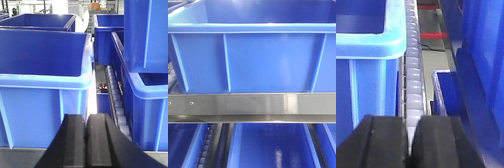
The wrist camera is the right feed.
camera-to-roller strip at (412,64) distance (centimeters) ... 57.7
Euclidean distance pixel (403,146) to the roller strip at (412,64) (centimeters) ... 48.1
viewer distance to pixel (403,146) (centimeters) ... 9.8
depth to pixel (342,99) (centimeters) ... 30.5
